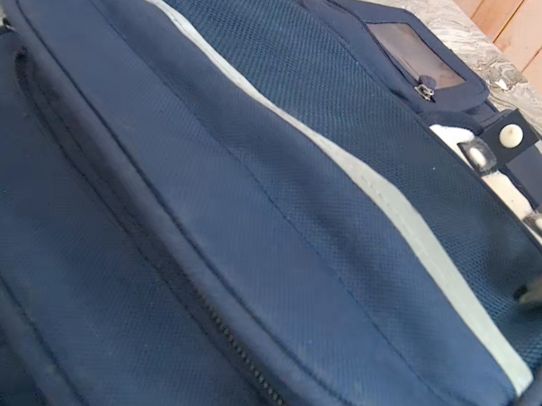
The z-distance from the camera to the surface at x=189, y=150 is 0.121 meters.
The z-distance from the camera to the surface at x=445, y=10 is 0.542 meters.
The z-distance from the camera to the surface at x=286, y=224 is 0.108 meters.
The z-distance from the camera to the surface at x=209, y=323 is 0.098 meters.
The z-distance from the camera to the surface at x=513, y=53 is 0.583 meters.
